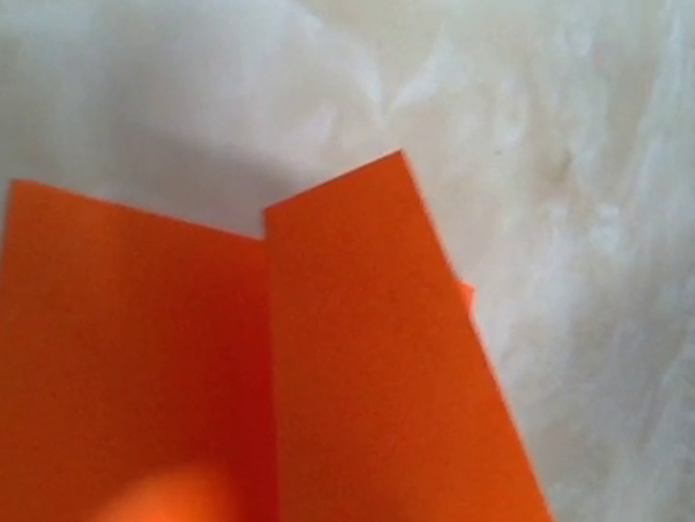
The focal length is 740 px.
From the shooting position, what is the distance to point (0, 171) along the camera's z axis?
79 mm

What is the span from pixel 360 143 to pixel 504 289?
60mm

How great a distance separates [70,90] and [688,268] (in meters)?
0.24

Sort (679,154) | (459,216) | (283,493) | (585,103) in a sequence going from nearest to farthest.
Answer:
(283,493), (459,216), (585,103), (679,154)

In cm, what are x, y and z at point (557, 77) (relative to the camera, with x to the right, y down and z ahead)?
(4.9, -4.3, 18.1)

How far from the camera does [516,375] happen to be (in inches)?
6.96

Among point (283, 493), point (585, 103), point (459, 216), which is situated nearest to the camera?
point (283, 493)

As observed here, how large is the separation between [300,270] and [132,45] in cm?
3.5

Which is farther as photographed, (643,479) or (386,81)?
(643,479)

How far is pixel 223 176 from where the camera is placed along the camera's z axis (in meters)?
0.10

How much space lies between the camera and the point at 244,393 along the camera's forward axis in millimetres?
105

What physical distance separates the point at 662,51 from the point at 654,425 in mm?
123

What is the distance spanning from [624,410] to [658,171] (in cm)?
7.5

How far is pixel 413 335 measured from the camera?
0.320ft

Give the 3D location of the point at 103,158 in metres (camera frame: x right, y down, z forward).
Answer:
(-0.030, -0.013, 0.089)

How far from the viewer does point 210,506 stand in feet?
0.33

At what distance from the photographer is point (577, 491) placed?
21.1 centimetres

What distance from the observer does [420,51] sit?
0.455ft

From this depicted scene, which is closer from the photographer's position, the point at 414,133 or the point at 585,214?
the point at 414,133

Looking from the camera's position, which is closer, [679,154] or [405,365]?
[405,365]

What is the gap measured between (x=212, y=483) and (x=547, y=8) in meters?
0.13

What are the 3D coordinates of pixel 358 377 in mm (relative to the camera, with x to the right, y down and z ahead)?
(1, 15, 96)

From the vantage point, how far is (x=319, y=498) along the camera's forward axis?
9.3cm
